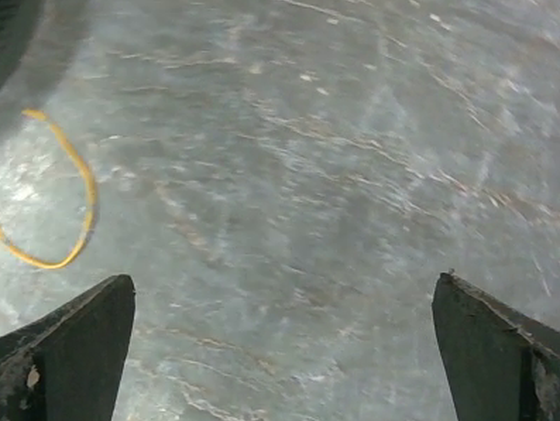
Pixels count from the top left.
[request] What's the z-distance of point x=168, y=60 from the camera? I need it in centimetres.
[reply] The depth is 27.5 centimetres.
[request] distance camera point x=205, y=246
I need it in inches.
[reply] Maybe 10.8 inches.
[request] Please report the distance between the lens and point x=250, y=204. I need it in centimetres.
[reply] 27.8 centimetres or so.
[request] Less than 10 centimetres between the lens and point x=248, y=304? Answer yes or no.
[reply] no
